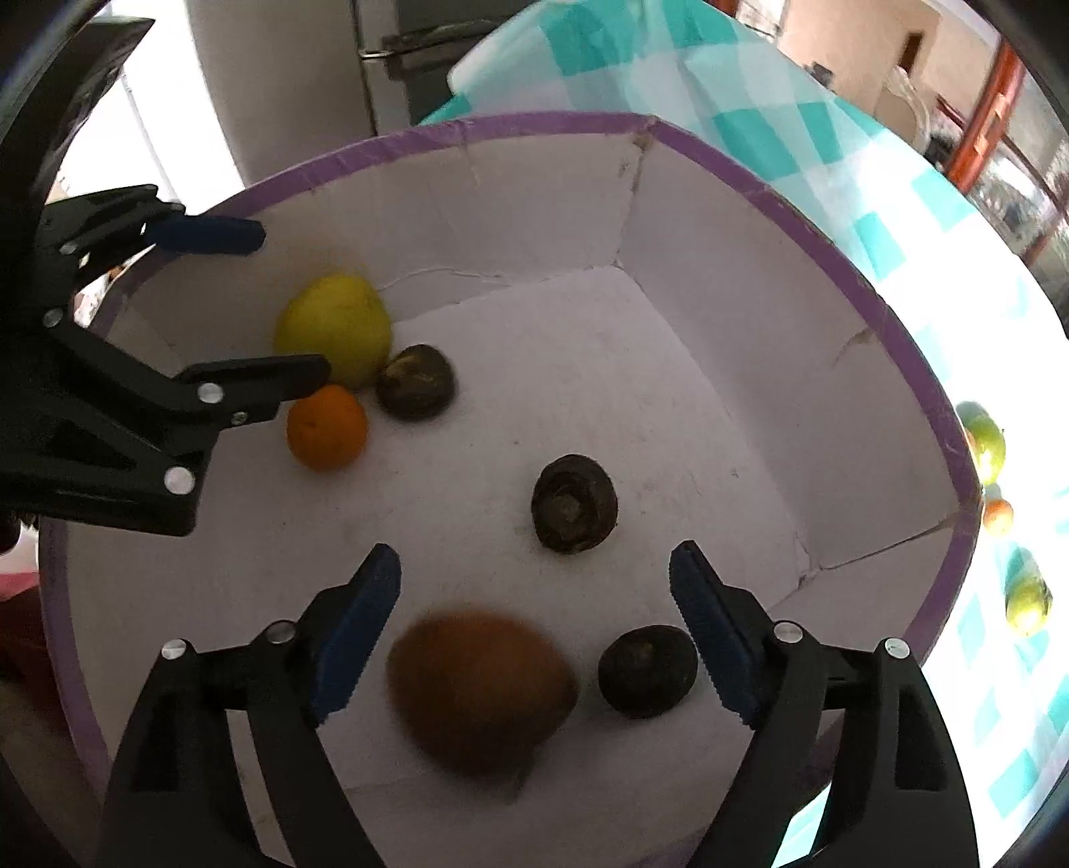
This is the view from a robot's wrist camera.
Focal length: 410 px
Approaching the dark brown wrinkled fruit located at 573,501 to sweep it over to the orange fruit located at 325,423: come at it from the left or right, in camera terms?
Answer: right
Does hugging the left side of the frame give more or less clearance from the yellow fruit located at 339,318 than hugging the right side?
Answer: less
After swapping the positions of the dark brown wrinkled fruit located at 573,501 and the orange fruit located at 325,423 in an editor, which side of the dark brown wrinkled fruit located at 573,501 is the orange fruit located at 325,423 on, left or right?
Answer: right
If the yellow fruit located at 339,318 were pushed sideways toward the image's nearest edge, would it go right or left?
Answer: left
